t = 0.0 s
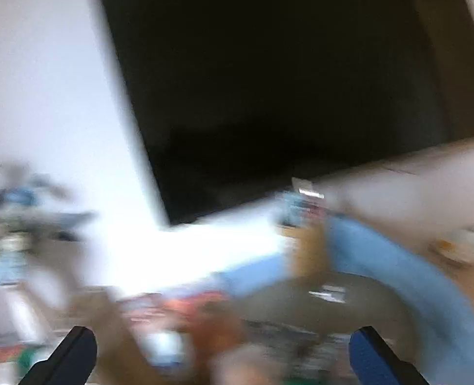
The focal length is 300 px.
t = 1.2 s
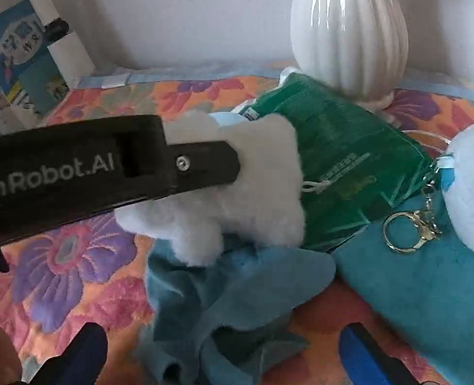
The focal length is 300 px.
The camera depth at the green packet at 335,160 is 163 millimeters.
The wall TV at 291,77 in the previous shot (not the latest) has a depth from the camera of 506 millimeters.
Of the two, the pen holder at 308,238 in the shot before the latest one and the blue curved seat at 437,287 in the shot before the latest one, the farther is the pen holder.
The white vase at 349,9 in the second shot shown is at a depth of 168 millimeters.
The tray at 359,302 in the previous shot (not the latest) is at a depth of 364 millimeters.
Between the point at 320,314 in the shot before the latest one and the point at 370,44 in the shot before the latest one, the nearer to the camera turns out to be the point at 320,314 in the shot before the latest one.
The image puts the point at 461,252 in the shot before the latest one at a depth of 703 millimeters.
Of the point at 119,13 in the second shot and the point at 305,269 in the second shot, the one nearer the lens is the point at 305,269 in the second shot.
